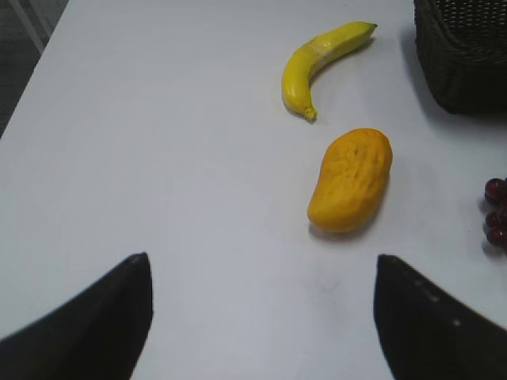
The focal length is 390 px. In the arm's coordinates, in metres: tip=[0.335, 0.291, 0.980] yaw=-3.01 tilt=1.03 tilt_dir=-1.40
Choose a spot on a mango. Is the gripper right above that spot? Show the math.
Mango: at (350, 180)
Where the gripper would land: below the image
Gap right in the image ≈ 0.066 m
Gap up in the image ≈ 0.151 m
Image right, in the arm's axes = (cos(yaw), sin(yaw)) = (cos(-3.01), sin(-3.01)) = (-0.991, -0.131)
Image up, in the arm's axes = (-sin(yaw), cos(yaw)) = (0.131, -0.991)
Move = gap right × image right + gap up × image up = 0.066 × (-0.991, -0.131) + 0.151 × (0.131, -0.991) = (-0.046, -0.158) m
Goal = tip + move = (0.335, 0.291) + (-0.046, -0.158) = (0.289, 0.133) m
Length of the move = √((-0.046)² + (-0.158)²) = 0.165 m
Lined up (within 0.02 m)? 0.165 ≥ 0.02, so no
